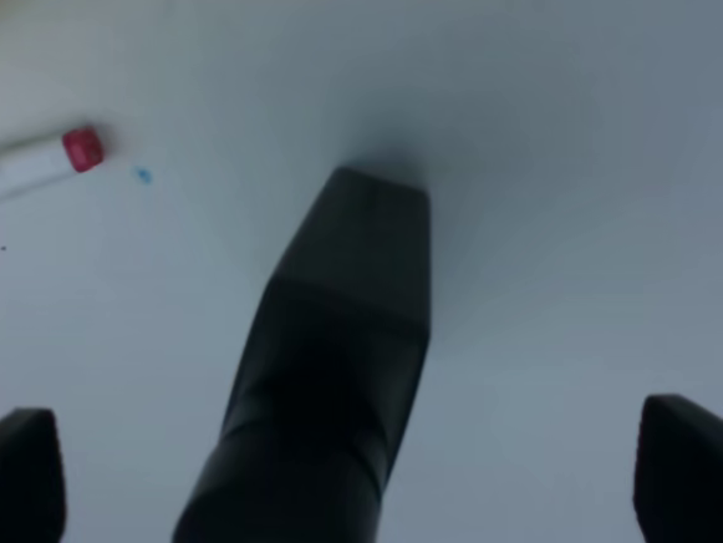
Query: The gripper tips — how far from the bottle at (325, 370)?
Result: It's 2.0 centimetres.
